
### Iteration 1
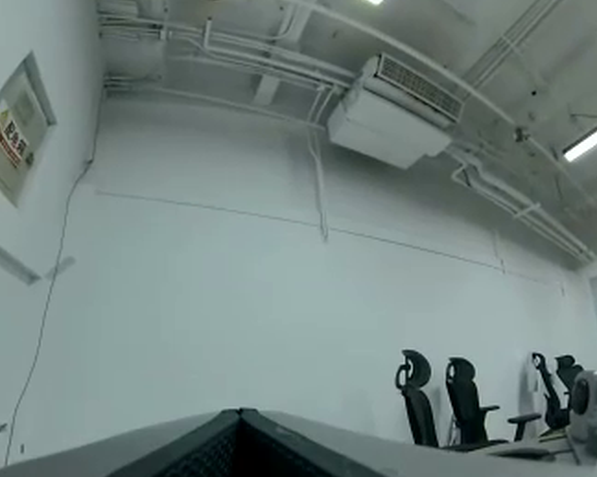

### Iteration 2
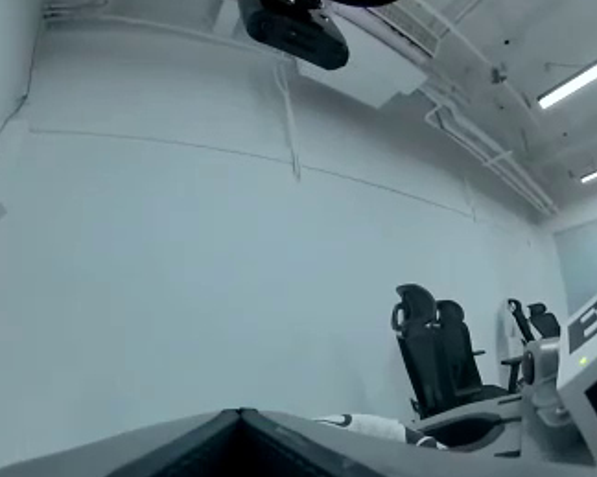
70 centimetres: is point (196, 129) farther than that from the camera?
Yes
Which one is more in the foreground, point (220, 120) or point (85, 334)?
point (85, 334)
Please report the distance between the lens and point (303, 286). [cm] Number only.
151.5
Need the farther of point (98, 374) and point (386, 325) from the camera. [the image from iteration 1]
point (386, 325)
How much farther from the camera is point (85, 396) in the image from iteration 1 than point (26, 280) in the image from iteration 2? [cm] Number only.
15.8
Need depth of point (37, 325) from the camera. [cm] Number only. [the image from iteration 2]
75.9
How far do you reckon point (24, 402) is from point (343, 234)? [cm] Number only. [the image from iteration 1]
215.9
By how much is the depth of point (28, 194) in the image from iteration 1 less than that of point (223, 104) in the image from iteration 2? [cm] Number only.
77.2
